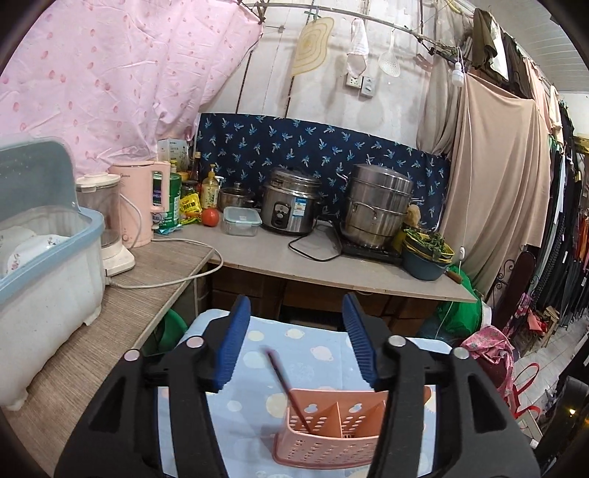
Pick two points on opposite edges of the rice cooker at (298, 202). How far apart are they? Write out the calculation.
Physical size ≈ 23.8 cm
Edge pixels: (263, 198), (318, 205)
Apparent size = sqrt((318 - 263)^2 + (205 - 198)^2) = 55 px
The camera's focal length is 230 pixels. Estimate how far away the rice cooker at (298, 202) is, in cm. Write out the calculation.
Depth = focal length * physical size / apparent size = 230 * 23.8 / 55 = 99.5 cm
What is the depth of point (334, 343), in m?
0.47
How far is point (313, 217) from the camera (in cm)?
100.4
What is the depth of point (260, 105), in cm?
111.3
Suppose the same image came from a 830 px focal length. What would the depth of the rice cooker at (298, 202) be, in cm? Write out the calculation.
Depth = focal length * physical size / apparent size = 830 * 23.8 / 55 = 359.2 cm
